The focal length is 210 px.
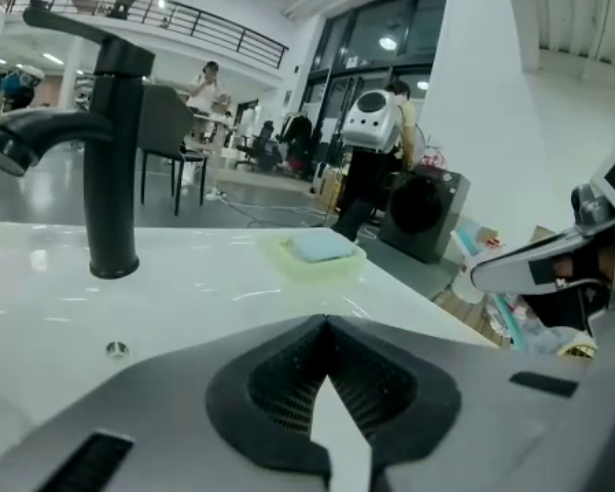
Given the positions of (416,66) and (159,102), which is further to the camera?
(416,66)

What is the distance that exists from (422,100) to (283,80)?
4108 millimetres

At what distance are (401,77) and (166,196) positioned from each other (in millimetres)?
3820

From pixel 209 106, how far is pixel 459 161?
11.607 feet

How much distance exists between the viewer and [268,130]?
4.030 m

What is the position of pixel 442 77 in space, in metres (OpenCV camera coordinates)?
(1.737, -2.138, 1.822)

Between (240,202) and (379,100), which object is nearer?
(379,100)

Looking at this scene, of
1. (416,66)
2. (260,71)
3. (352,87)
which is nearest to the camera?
(416,66)

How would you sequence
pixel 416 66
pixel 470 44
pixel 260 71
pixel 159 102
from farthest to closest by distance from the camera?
pixel 260 71, pixel 416 66, pixel 470 44, pixel 159 102

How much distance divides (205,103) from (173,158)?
218.6 cm

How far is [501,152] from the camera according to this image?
1.556 meters

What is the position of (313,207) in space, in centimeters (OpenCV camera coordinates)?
(7.5, -48.2, 258.1)

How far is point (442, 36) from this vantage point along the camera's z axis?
5.327 ft

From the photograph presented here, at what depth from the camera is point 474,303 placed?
4.982 ft

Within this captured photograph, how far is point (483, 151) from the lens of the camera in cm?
170.3

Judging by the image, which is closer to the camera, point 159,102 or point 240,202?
point 159,102

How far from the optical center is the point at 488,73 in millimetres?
1400

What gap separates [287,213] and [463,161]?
2110mm

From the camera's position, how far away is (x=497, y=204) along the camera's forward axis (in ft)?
5.570

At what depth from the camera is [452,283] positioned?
167.8cm

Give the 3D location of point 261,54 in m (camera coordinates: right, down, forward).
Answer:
(-1.395, -5.247, 4.281)

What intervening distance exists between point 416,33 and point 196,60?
4.929 metres

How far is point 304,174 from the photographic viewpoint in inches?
180.69
